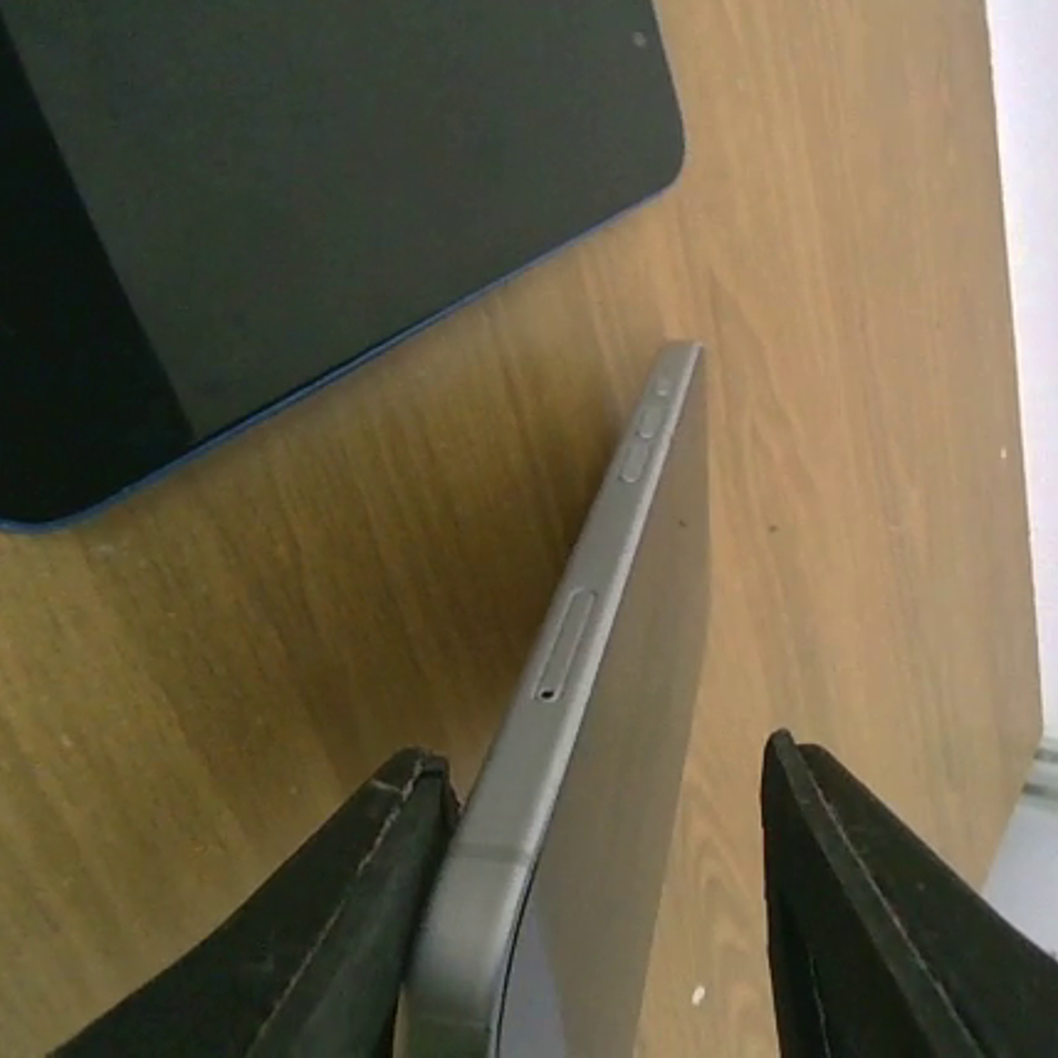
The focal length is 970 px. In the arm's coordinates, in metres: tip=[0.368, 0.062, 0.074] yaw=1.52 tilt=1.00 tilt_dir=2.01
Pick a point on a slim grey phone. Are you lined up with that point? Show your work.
Slim grey phone: pixel (530, 965)
Going straight down, the gripper lands at: (245, 697)
Error right in the image ≈ -0.018 m (measured parallel to the ground, though from here the point appears right of the landing spot)
Error up in the image ≈ -0.006 m
Image right, in the arm's axes = (cos(yaw), sin(yaw)) = (cos(1.52), sin(1.52)) = (0.051, 0.999)
Image up, in the arm's axes = (-sin(yaw), cos(yaw)) = (-0.999, 0.051)
Move = error right × image right + error up × image up = -0.018 × (0.051, 0.999) + (-0.006) × (-0.999, 0.051) = (0.005, -0.018) m
Goal = tip + move = (0.368, 0.062) + (0.005, -0.018) = (0.373, 0.044) m
Distance to move = √(0.005² + (-0.018)²) = 0.019 m
Lined up (within 0.02 m)? 0.019 < 0.02, so yes
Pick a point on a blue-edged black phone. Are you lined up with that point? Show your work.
Blue-edged black phone: pixel (176, 142)
Going straight down, the gripper lands at: (245, 697)
Error right in the image ≈ -0.013 m
Error up in the image ≈ 0.071 m
Image right, in the arm's axes = (cos(yaw), sin(yaw)) = (cos(1.52), sin(1.52)) = (0.051, 0.999)
Image up, in the arm's axes = (-sin(yaw), cos(yaw)) = (-0.999, 0.051)
Move = error right × image right + error up × image up = -0.013 × (0.051, 0.999) + 0.071 × (-0.999, 0.051) = (-0.072, -0.009) m
Goal = tip + move = (0.368, 0.062) + (-0.072, -0.009) = (0.296, 0.053) m
Distance to move = √((-0.072)² + (-0.009)²) = 0.073 m
Lined up (within 0.02 m)? 0.073 ≥ 0.02, so no
